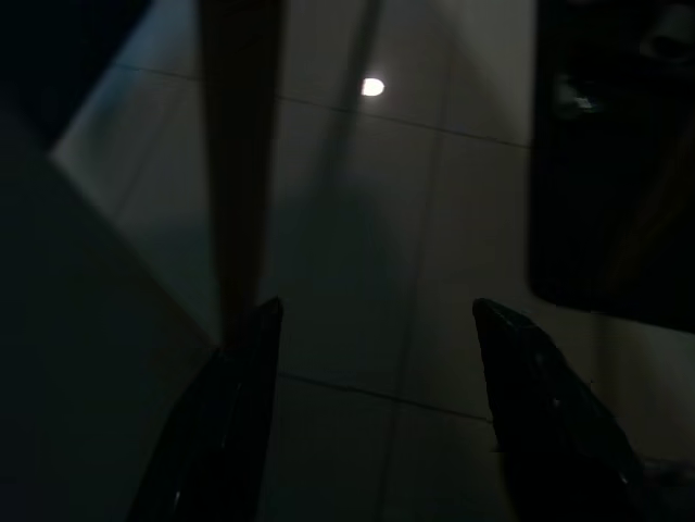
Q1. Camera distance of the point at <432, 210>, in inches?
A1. 32.7 in.

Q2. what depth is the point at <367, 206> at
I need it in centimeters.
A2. 82.1 cm.

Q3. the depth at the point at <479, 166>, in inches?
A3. 34.4 in.

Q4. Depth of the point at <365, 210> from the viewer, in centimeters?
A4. 81.7 cm.

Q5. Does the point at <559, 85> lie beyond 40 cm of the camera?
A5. Yes.

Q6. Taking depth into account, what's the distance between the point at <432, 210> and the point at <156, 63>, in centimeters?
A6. 64.8 cm.

